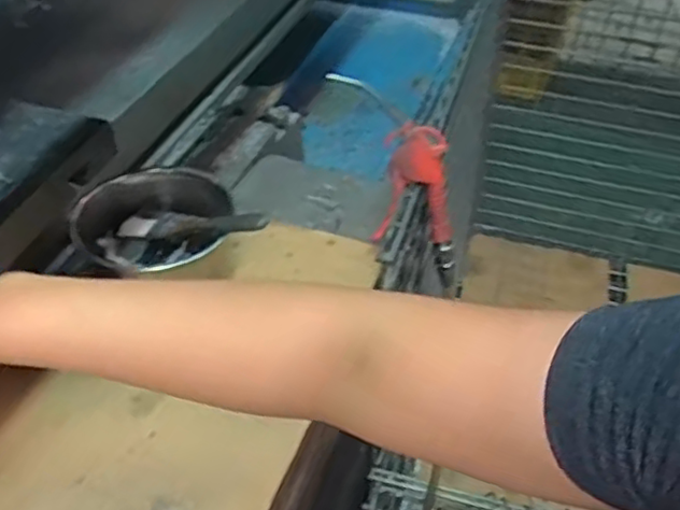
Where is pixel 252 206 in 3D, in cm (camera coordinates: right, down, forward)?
(-10.3, -5.7, 83.6)

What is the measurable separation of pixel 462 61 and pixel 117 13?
0.722m

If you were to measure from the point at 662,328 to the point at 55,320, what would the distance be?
29.5 cm

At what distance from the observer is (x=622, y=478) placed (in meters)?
0.281

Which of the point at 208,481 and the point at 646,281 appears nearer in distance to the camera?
the point at 208,481

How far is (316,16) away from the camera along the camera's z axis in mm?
1554

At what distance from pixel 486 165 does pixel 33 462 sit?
1.410 m

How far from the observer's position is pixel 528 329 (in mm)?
327

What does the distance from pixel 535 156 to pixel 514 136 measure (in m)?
0.091

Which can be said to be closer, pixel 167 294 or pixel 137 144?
pixel 167 294

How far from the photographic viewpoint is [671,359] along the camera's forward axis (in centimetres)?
26.2

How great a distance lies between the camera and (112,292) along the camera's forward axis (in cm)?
39.2

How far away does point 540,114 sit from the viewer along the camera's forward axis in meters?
1.608

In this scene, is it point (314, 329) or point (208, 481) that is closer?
point (314, 329)

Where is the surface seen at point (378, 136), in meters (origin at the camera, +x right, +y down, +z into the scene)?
(0.062, -0.193, 1.159)

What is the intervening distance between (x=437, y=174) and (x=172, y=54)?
2.264 ft

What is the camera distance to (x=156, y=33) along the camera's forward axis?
3.856 ft

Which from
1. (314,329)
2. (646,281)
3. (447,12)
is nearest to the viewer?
(314,329)

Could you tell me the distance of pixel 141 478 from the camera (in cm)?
56.8

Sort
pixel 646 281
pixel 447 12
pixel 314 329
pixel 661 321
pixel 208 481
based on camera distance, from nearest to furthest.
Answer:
pixel 661 321 < pixel 314 329 < pixel 208 481 < pixel 447 12 < pixel 646 281

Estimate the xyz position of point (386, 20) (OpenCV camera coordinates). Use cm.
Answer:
(10.0, -49.8, 152.1)

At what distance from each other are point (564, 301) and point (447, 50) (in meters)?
0.771

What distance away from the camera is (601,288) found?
1.857 metres
